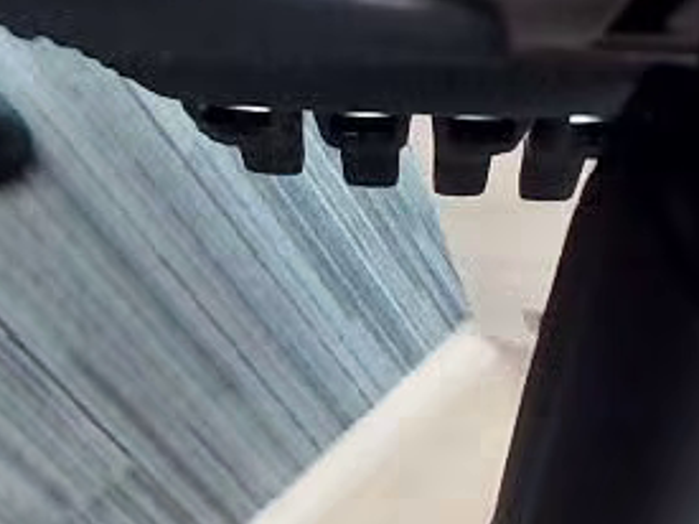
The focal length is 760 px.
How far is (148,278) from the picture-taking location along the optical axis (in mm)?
637

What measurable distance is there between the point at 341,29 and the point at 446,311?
712mm

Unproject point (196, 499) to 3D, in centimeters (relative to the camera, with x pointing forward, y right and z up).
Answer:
(67.8, -13.0, -20.6)

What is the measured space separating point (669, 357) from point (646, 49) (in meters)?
0.026

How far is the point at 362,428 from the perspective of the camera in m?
0.719

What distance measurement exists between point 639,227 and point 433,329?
2.342 ft

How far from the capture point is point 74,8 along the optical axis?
6.0 cm

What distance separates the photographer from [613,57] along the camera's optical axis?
0.061 metres

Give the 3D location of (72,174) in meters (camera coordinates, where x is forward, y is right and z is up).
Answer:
(0.604, -0.209, 0.067)

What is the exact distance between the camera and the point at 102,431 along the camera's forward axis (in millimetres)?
637

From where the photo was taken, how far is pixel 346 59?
64 mm

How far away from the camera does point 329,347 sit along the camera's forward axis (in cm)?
71.1

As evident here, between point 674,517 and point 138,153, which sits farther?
point 138,153

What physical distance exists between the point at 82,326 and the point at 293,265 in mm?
178

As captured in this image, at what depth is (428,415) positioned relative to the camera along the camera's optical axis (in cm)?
70.2

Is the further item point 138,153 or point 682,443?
point 138,153

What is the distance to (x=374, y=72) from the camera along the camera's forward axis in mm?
76

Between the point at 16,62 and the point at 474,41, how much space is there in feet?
1.944

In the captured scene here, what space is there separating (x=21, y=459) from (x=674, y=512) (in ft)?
2.112

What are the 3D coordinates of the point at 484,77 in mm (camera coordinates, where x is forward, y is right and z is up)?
(71, 13, 18)
